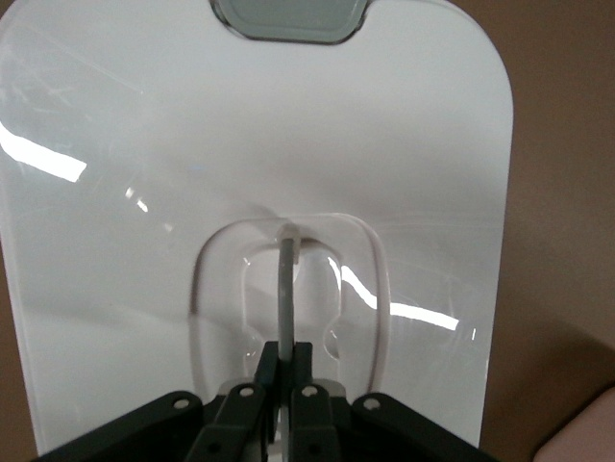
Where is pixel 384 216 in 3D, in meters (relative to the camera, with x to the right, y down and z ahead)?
(0.035, -0.009, 0.174)

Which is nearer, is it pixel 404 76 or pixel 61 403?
pixel 404 76

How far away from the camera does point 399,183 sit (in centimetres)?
17.3

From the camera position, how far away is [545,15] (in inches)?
13.00

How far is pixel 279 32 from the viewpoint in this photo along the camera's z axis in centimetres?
17.1

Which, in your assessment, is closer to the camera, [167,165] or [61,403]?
[167,165]

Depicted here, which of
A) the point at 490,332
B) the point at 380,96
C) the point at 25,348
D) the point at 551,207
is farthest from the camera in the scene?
the point at 551,207

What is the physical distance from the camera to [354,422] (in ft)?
0.356

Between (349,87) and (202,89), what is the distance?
0.208ft

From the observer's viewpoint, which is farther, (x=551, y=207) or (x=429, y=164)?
(x=551, y=207)

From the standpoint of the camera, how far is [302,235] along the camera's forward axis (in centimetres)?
16.3

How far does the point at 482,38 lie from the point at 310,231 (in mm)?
159

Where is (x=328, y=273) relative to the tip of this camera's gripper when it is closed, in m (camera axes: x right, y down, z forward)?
(0.019, -0.044, 0.013)

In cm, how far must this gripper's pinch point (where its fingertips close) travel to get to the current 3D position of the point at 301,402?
5.3

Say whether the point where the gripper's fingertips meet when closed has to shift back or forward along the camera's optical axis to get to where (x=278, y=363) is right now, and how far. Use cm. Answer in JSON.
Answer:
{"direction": "back", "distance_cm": 1.8}

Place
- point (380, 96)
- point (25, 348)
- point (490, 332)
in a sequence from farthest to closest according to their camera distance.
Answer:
point (490, 332) > point (25, 348) > point (380, 96)

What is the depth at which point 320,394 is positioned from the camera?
11.8 cm

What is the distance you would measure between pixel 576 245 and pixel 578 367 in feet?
0.537

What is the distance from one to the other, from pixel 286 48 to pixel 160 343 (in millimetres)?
147

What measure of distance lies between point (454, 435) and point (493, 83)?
20.0 centimetres

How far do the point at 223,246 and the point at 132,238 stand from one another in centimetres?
4.3

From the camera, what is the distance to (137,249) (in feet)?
0.551

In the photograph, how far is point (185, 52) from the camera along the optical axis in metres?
0.163

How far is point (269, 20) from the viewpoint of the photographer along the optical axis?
175 mm

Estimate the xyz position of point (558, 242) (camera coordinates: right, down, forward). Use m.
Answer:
(0.269, 0.007, 0.399)

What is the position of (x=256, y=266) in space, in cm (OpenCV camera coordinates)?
(-2.4, 1.3, 16.3)

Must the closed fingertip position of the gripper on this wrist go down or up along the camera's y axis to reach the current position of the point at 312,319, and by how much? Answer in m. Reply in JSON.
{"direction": "up", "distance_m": 0.022}
